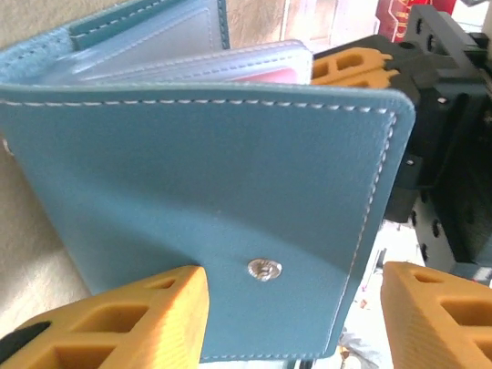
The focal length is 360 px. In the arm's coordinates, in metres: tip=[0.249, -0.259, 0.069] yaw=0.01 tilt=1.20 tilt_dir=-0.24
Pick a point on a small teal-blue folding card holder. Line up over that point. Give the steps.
Small teal-blue folding card holder: at (200, 196)
Going straight down, the gripper lands at: (290, 277)
Gap right in the image ≈ -0.005 m
Gap up in the image ≈ 0.029 m
Image right, in the arm's axes = (cos(yaw), sin(yaw)) = (cos(0.01), sin(0.01)) = (1.000, 0.010)
Image up, in the arm's axes = (-sin(yaw), cos(yaw)) = (-0.010, 1.000)
Move = gap right × image right + gap up × image up = -0.005 × (1.000, 0.010) + 0.029 × (-0.010, 1.000) = (-0.005, 0.029) m
Target = tip + move = (0.249, -0.259) + (-0.005, 0.029) = (0.244, -0.230) m
Length of the move = √((-0.005)² + 0.029²) = 0.029 m
Lined up before the move (within 0.02 m)? 0.029 ≥ 0.02, so no
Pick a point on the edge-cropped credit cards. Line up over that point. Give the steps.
Edge-cropped credit cards: at (271, 65)
Going straight down, the gripper lands at: (290, 277)
Gap right in the image ≈ 0.025 m (measured parallel to the ground, though from here the point appears left of the landing spot)
Gap up in the image ≈ 0.047 m
Image right, in the arm's axes = (cos(yaw), sin(yaw)) = (cos(0.01), sin(0.01)) = (1.000, 0.010)
Image up, in the arm's axes = (-sin(yaw), cos(yaw)) = (-0.010, 1.000)
Move = gap right × image right + gap up × image up = 0.025 × (1.000, 0.010) + 0.047 × (-0.010, 1.000) = (0.025, 0.047) m
Target = tip + move = (0.249, -0.259) + (0.025, 0.047) = (0.274, -0.212) m
Length of the move = √(0.025² + 0.047²) = 0.053 m
Lined up before the move (within 0.02 m)? 0.053 ≥ 0.02, so no
